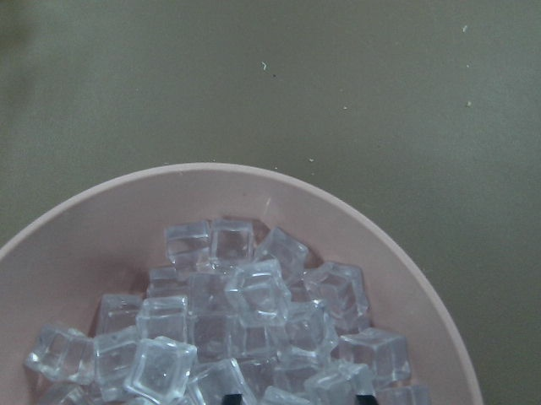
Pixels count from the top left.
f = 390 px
Query: How far into the scene is the spot at pixel <418, 333>, counting from the camera, in inches? Answer in JSON.
Result: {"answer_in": 6.2}
Query: What depth does the camera see the spot at pixel <314, 247> at, in inches? Answer in JSON.
Result: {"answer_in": 7.6}
Query: the camera and the spot at pixel <134, 231> less than 10 inches apart? Answer in JSON.
Result: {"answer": true}
Query: Tell me how far it is between the spot at pixel <418, 333> and the spot at pixel <312, 369>. Report lengths in inches. Answer in JSON.
Result: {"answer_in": 1.9}
Query: Please report the distance between the lens and the spot at pixel <422, 267>. Report lengths in inches. Answer in JSON.
Result: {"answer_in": 9.9}
Query: How much is the distance from the spot at pixel <406, 245> to the spot at pixel <134, 231>, in inches? Answer in JSON.
Result: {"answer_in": 6.6}
